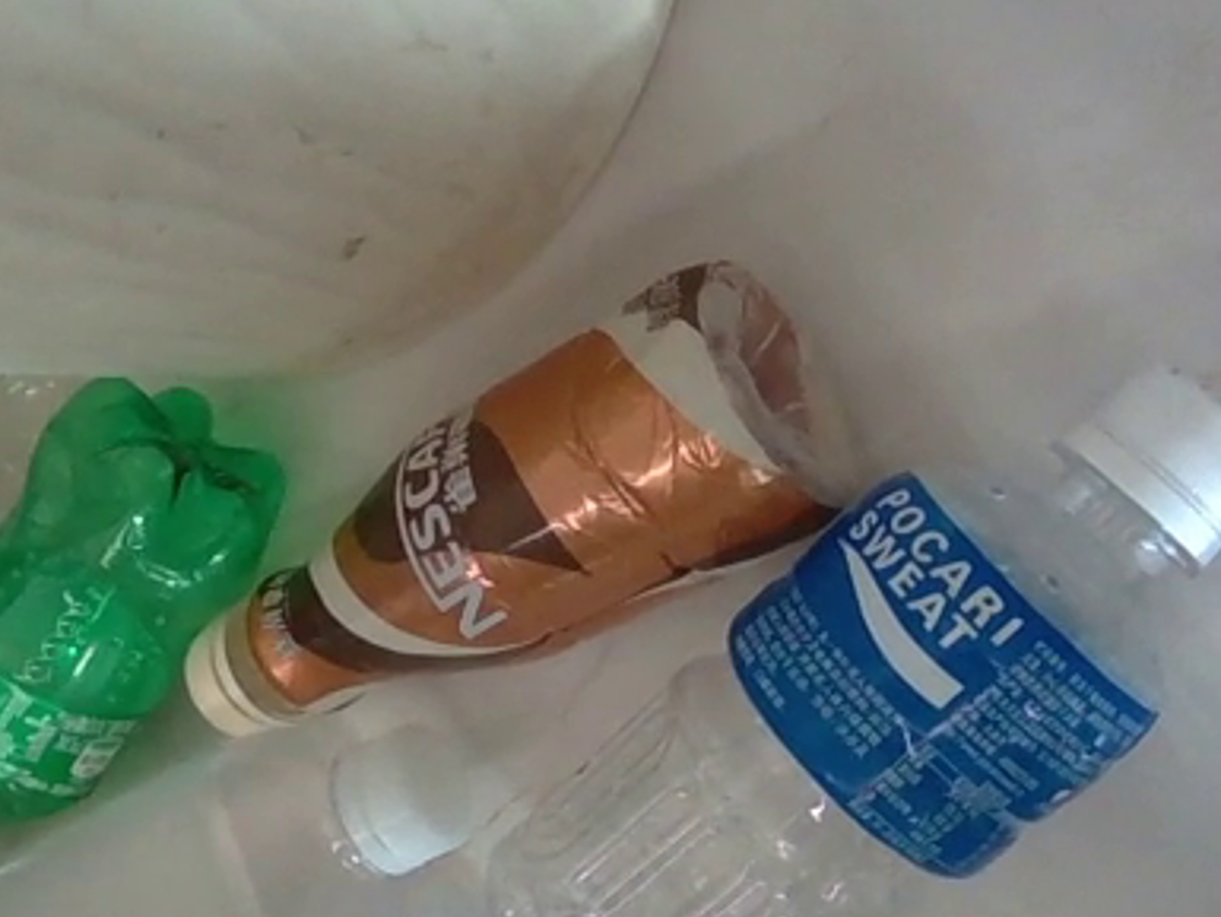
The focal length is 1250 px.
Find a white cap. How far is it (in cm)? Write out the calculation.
Pixel: (1171, 452)
Edge pixels: (1139, 505), (1220, 408)
Apparent size = √((1220 - 1139)² + (505 - 408)²) = 126 px
Actual size ≈ 2.0 cm
Distance = focal length · actual size / apparent size = 1250 · 2.0 / 126 = 19.8 cm
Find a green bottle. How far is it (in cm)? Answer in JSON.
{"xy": [58, 633], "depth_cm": 29.6}
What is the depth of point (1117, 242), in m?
0.24
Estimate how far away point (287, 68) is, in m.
0.18
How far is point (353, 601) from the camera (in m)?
0.27
